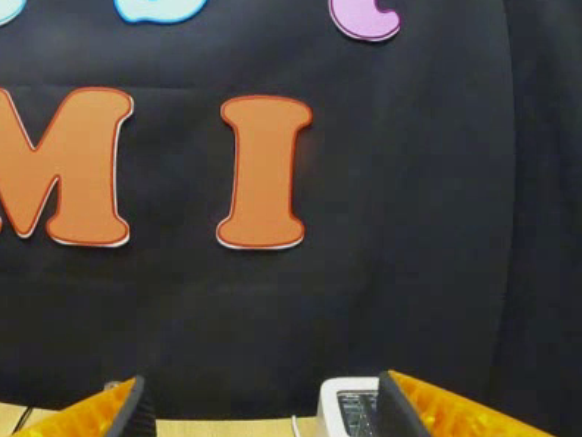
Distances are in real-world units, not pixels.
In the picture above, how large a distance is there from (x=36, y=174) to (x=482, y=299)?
2.995 ft

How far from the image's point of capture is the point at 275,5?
0.839 meters

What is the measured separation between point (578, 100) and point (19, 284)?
1146mm

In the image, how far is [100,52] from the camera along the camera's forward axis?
744 millimetres

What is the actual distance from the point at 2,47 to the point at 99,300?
56.9 centimetres

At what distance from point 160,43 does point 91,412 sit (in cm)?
79.5

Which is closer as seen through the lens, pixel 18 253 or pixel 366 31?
pixel 18 253

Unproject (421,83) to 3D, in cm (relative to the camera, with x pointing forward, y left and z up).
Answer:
(90.9, -27.3, 31.0)

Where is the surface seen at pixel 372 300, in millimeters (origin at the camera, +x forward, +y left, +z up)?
(910, -162, -185)

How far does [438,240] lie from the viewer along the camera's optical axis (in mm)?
915

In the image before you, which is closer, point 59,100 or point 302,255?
point 59,100

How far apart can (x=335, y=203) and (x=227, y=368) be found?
0.414 meters

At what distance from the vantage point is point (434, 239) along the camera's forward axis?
914mm

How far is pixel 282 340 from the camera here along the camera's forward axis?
879mm

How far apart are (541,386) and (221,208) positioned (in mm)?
746

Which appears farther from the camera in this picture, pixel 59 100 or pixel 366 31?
pixel 366 31

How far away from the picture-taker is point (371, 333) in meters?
0.910

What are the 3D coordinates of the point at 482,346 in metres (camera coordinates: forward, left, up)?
(0.934, -0.417, -0.320)

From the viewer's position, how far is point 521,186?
951 millimetres

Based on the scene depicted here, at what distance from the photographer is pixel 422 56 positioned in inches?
35.79

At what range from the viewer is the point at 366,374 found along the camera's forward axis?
2.983 ft
